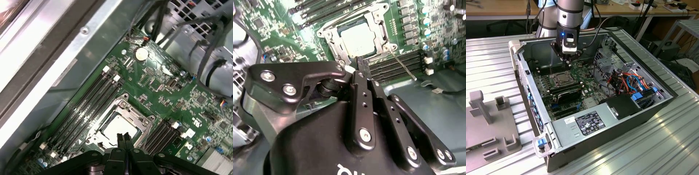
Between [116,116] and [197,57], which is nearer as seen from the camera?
[116,116]

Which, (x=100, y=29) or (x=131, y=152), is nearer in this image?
(x=100, y=29)

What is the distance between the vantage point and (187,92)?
0.234 m

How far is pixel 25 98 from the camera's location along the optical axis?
7.8cm

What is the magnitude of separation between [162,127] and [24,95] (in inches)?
7.97

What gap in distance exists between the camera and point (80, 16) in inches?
3.01

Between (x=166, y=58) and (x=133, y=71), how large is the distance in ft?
0.188

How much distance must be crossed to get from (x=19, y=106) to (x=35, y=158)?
0.196 meters

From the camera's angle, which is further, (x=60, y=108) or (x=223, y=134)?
(x=223, y=134)

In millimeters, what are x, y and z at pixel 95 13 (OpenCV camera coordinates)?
(-11, -42, 78)

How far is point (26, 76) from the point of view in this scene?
0.076m

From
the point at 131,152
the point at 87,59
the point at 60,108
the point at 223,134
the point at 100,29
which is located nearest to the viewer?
the point at 100,29

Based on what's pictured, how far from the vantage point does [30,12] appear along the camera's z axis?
24.3cm

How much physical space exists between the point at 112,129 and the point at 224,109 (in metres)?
0.188

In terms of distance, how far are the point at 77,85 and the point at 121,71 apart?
2.88 inches

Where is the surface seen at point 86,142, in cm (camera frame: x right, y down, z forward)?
(-4.7, 8.3, 23.0)

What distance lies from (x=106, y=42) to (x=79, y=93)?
95 millimetres

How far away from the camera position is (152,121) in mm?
232

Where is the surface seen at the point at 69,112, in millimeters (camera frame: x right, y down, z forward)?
(-73, 35, 226)

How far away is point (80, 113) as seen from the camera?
0.744 ft

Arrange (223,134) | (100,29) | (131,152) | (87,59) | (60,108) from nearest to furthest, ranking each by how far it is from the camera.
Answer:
(100,29), (131,152), (87,59), (60,108), (223,134)

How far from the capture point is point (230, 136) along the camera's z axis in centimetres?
23.9

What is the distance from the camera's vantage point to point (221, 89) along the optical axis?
0.249 metres
